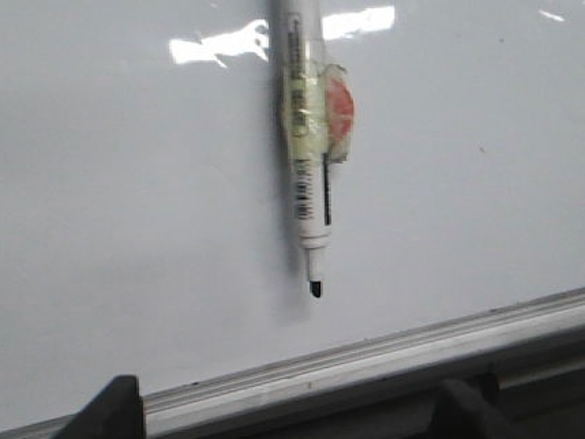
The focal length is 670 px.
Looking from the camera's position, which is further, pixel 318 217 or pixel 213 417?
pixel 213 417

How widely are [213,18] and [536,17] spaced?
0.14 meters

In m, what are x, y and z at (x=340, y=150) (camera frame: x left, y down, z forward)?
(-0.019, -0.027, 0.263)

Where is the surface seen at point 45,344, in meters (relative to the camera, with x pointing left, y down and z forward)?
(0.099, 0.050, 0.270)

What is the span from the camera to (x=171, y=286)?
0.906 ft

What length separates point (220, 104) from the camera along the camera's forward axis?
26.7 centimetres

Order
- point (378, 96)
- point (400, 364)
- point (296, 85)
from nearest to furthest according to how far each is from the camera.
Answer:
point (296, 85)
point (378, 96)
point (400, 364)

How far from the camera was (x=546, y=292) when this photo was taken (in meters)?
0.31

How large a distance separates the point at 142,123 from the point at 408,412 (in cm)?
24.7

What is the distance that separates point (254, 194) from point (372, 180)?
51 millimetres

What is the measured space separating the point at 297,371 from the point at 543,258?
124mm

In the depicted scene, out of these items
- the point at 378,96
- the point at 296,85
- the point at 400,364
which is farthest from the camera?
the point at 400,364

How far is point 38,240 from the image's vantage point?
0.26 m

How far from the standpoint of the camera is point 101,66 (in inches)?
10.05

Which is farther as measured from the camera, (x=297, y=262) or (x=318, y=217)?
(x=297, y=262)

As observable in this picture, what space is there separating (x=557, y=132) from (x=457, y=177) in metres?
0.05

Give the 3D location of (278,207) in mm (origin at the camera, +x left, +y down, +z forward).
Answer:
(6, -5, 279)

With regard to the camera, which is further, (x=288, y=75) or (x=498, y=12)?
(x=498, y=12)

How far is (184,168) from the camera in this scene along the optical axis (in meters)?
0.27

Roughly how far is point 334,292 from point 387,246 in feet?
0.10

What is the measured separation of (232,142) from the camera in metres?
0.27

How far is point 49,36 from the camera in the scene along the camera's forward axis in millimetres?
250

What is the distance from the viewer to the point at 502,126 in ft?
0.96
